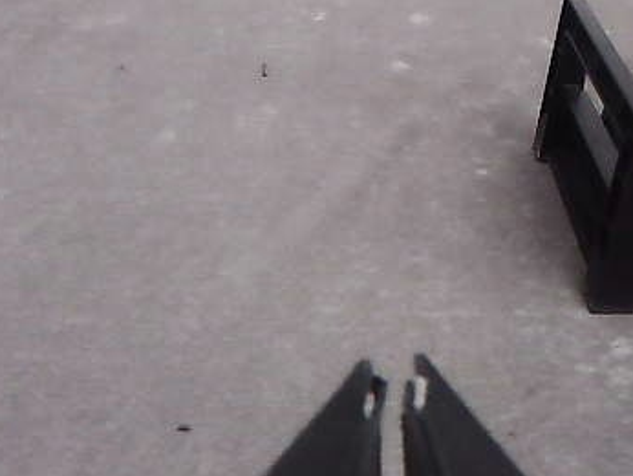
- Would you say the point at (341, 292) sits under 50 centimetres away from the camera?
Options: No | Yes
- Yes
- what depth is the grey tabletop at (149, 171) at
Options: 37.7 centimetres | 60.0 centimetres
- 37.7 centimetres
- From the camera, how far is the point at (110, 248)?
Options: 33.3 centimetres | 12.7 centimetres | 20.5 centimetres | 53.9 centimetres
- 33.3 centimetres
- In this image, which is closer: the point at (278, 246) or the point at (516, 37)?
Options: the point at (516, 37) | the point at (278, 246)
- the point at (278, 246)
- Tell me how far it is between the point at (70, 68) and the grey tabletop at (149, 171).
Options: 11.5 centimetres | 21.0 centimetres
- 11.5 centimetres
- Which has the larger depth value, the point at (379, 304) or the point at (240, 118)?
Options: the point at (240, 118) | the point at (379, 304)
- the point at (240, 118)
